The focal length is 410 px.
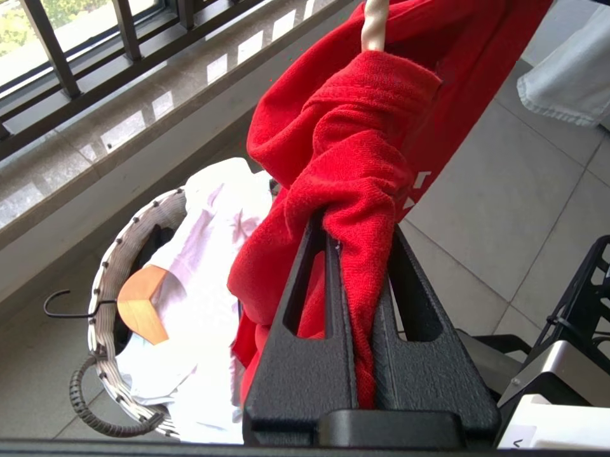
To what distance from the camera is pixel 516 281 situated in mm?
1056

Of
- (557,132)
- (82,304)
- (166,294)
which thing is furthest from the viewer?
(557,132)

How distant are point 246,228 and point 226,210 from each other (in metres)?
0.041

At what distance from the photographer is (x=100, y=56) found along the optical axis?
2.401ft

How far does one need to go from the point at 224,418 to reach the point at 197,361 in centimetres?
8.0

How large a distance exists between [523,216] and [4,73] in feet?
3.956

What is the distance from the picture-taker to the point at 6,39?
621 mm

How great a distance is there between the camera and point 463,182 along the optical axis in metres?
1.155

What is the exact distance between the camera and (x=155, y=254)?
61.0 centimetres

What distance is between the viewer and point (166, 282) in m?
0.590

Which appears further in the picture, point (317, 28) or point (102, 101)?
point (317, 28)

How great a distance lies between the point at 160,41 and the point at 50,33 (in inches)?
8.12

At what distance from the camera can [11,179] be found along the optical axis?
684mm

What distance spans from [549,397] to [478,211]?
70.8 centimetres

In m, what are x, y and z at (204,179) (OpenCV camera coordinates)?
(-0.160, -0.078, 0.663)

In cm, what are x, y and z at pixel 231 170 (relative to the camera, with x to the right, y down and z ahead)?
(-11.7, -9.2, 66.0)

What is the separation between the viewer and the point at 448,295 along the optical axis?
3.281 ft

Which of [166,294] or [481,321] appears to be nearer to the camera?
[166,294]

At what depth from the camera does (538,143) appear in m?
1.282

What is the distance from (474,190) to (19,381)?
3.727 ft

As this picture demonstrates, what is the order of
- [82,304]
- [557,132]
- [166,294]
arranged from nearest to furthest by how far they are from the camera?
[166,294] < [82,304] < [557,132]

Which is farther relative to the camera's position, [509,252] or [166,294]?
[509,252]

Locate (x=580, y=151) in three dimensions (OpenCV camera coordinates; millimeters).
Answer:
(877, -246, 1302)
